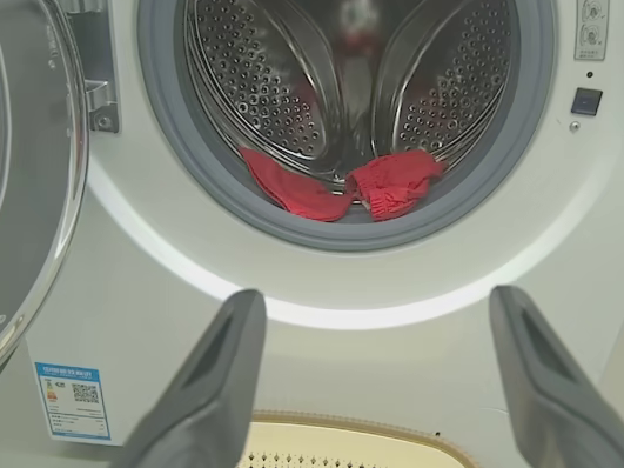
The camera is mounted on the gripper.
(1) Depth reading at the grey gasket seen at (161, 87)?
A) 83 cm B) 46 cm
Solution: B
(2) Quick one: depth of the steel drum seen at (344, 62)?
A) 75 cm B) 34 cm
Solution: A
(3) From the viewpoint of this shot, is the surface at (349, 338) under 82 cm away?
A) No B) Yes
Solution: B
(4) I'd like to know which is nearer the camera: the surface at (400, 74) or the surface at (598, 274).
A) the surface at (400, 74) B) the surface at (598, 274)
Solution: B
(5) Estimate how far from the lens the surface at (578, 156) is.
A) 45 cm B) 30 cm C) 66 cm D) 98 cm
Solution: A
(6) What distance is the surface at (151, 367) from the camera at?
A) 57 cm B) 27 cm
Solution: A
